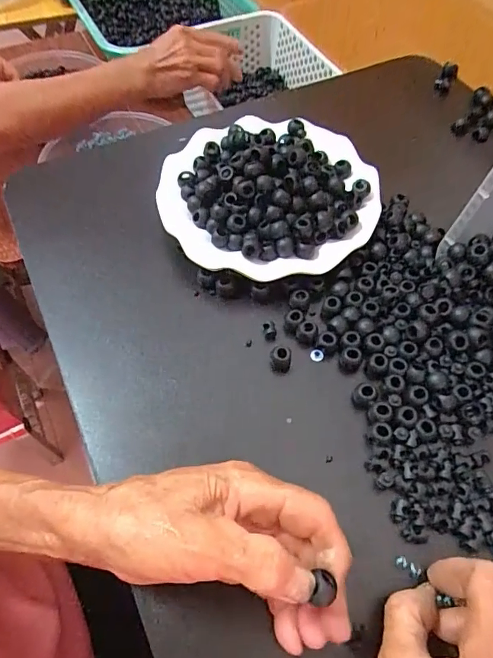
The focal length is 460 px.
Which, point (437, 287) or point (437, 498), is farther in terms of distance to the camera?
point (437, 287)

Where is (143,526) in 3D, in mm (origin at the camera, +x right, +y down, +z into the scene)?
(-46, 88, 204)

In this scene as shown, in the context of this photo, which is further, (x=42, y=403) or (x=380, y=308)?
(x=42, y=403)

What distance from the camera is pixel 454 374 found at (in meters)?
0.311

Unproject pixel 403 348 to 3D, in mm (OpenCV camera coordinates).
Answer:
(110, 14, 320)

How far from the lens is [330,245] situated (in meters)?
0.356

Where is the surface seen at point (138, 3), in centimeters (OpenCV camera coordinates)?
(-25.6, -77.6, 108.5)

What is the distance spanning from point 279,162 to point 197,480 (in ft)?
0.836

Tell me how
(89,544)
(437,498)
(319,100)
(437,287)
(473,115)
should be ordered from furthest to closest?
(319,100) > (473,115) > (437,287) > (437,498) > (89,544)

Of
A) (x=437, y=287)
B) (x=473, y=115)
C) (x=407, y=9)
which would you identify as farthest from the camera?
(x=407, y=9)

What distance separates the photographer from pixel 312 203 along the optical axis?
0.358 meters

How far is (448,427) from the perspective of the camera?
29.2 centimetres

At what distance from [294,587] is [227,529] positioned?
0.040 metres

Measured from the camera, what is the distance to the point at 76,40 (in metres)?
1.122

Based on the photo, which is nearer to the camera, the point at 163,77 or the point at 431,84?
the point at 431,84

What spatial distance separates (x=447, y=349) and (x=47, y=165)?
1.244 feet

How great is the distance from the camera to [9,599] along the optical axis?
315 millimetres

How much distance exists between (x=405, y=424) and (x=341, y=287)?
0.111 meters

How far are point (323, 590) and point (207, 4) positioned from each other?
1.160 meters

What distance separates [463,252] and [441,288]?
37 mm

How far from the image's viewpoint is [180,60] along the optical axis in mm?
590

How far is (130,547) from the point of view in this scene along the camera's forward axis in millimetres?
203

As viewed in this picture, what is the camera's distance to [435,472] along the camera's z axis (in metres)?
0.279
